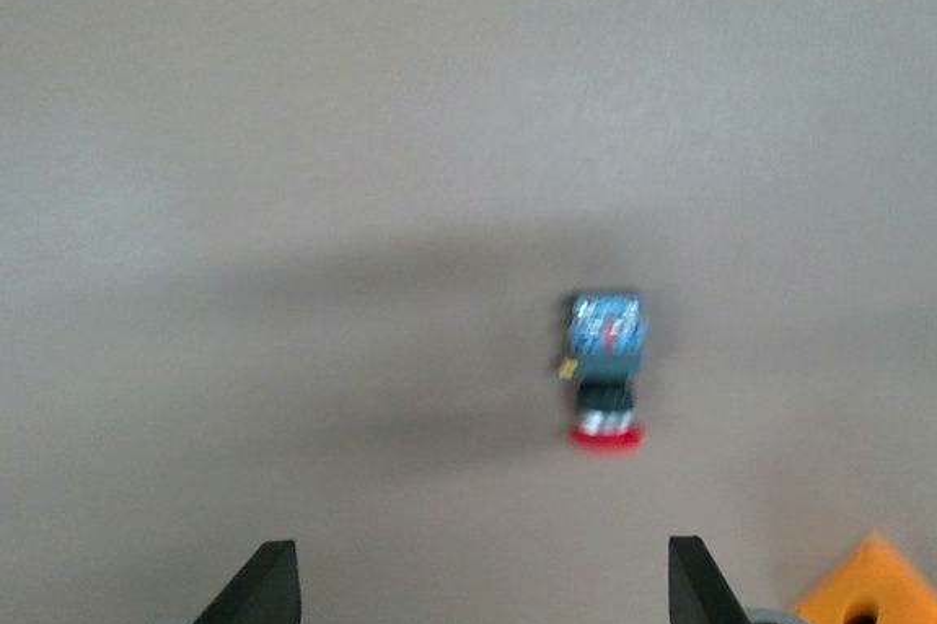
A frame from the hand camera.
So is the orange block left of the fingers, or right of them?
right

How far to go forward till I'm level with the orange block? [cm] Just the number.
14.0

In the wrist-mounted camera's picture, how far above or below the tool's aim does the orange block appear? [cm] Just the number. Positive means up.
-10.1

